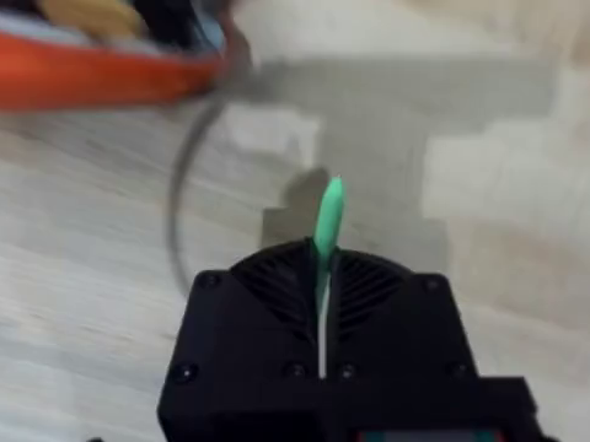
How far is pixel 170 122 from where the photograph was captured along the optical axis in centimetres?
24.0

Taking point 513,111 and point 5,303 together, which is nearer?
point 513,111

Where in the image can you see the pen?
(327,221)

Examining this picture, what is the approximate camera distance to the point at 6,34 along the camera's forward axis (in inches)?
6.19

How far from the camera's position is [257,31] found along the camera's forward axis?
0.227 m

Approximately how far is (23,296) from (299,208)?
6.57 inches

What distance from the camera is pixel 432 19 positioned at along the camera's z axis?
0.737 ft

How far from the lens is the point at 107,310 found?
269mm

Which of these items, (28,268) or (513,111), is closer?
(513,111)

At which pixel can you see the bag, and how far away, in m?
[54, 68], 0.164 m

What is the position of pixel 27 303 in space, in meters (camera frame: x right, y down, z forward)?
(-0.154, 0.048, 0.268)

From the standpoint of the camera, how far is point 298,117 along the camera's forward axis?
239mm

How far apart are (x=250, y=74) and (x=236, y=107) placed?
1.8cm

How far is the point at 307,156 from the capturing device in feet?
0.802

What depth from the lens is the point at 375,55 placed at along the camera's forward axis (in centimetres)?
23.0

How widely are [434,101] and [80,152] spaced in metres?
0.191

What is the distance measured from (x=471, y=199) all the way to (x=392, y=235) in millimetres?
48

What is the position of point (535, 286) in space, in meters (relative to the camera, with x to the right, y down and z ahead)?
(0.144, 0.039, 0.262)
